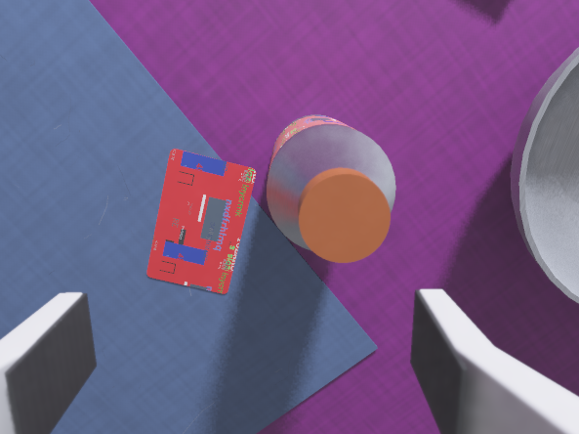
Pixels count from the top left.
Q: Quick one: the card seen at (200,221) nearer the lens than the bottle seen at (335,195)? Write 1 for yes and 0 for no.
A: 0
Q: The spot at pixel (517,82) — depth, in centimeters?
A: About 29.1cm.
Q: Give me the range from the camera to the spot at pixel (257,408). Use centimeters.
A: About 34.1cm.
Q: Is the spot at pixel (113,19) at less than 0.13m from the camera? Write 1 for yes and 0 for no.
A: 0
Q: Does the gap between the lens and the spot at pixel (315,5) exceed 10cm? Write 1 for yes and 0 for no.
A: 1
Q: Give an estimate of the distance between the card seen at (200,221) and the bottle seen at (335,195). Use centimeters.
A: About 16.7cm.
